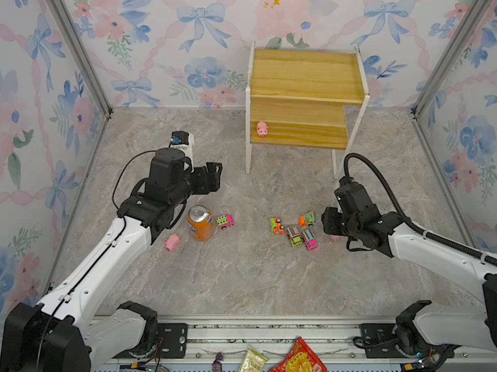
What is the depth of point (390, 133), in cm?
116.8
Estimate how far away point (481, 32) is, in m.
0.95
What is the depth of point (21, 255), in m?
0.80
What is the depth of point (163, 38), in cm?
103.9
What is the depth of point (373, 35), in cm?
103.3
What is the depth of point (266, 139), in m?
0.93
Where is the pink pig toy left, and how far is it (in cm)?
(173, 240), 89.1 cm
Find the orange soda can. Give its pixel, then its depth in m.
(199, 222), 0.835 m
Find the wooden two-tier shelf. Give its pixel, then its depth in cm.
(316, 99), 79.7 cm
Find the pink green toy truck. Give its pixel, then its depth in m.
(224, 221), 0.917 m
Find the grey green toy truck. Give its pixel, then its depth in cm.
(295, 236), 88.8 cm
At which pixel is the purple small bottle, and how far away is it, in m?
(218, 355), 0.735 m
